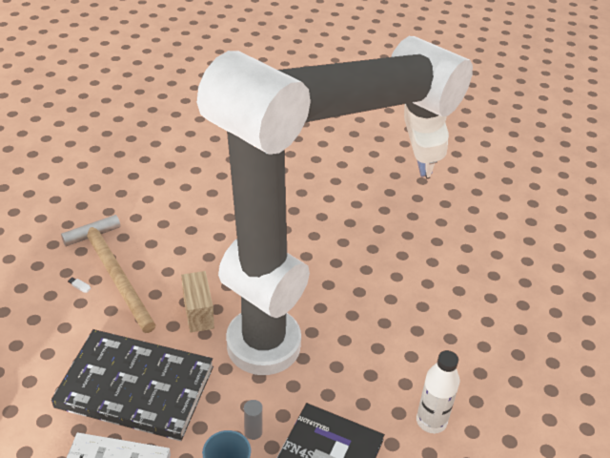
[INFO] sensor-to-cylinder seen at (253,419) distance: 1.2 m
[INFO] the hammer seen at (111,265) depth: 1.4 m
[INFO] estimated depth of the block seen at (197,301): 1.3 m
